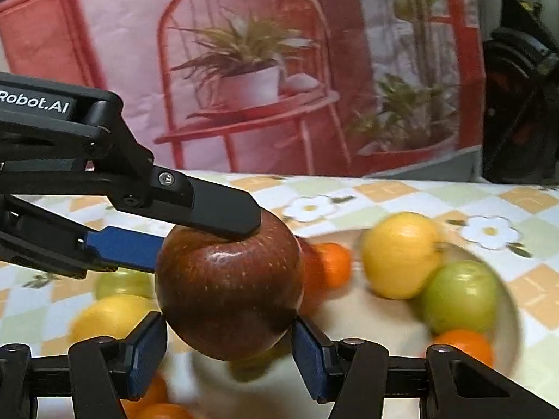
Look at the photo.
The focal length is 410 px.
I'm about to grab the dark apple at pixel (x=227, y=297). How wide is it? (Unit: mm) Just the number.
50
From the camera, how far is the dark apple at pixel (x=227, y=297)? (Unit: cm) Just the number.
12.4
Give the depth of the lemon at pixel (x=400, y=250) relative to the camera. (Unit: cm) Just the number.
22.1
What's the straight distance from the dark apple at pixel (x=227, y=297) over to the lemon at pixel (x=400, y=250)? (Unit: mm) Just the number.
139
